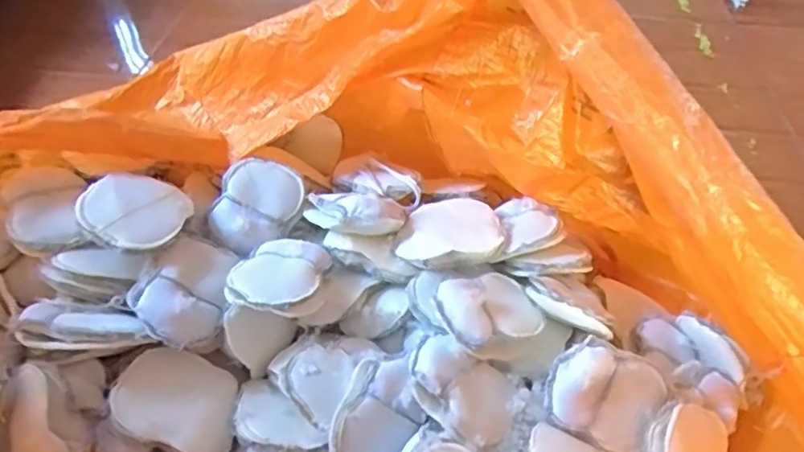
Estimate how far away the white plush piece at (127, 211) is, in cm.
92.3
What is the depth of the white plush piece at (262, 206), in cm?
103.7
